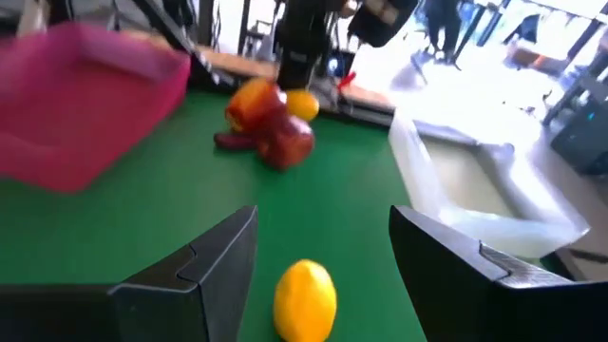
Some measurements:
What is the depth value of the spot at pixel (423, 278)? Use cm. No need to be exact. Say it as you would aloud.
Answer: Eight centimetres.
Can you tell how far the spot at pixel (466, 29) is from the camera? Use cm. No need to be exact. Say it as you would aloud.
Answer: Three hundred fifty-two centimetres.
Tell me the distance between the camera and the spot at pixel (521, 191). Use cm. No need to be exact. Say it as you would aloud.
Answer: Forty-six centimetres.
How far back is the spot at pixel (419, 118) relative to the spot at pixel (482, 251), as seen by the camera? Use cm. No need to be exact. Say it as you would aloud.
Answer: Fifty-one centimetres.
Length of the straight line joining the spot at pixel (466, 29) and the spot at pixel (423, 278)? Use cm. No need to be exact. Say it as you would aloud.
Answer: Four hundred twenty-four centimetres.
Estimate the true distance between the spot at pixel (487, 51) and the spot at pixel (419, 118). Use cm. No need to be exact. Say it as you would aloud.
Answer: Three hundred seventy-four centimetres.
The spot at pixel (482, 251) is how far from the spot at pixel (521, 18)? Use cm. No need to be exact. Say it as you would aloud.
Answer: Four hundred thirty-seven centimetres.
